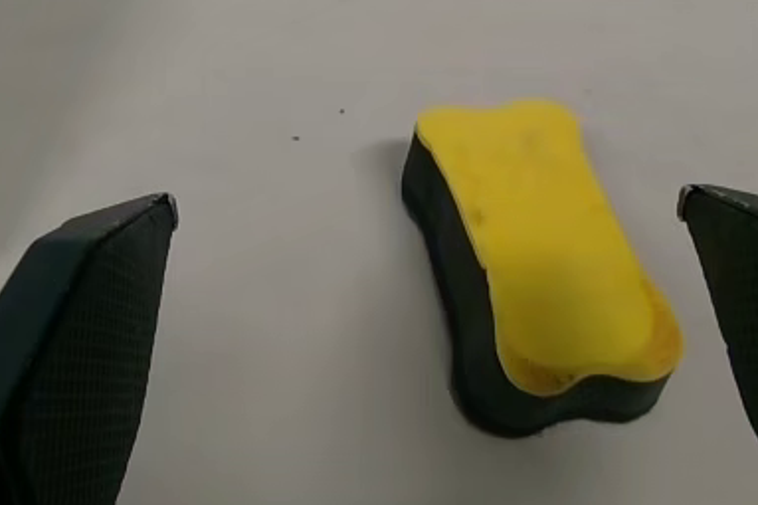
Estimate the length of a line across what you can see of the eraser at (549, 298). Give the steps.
Actual size ≈ 6.7 cm
Opposite edges: (499, 105), (581, 418)
Size in the image = sqrt((581 - 499)^2 + (418 - 105)^2) = 324 px
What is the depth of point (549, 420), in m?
0.139
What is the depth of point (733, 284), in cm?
9.1
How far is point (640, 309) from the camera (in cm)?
13.7
